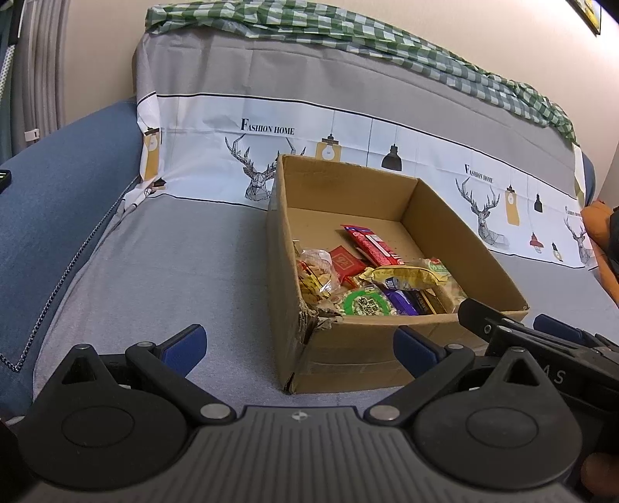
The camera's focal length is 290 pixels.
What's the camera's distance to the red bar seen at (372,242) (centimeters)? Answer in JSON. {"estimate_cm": 45.4}
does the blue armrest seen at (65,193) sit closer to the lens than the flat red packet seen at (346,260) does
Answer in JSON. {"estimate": true}
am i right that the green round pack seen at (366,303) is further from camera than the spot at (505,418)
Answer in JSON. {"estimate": true}
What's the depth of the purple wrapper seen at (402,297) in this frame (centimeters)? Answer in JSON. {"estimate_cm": 35.9}
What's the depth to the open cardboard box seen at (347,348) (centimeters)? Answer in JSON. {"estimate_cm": 23.1}
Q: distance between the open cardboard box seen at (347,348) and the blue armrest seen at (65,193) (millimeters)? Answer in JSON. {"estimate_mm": 383}
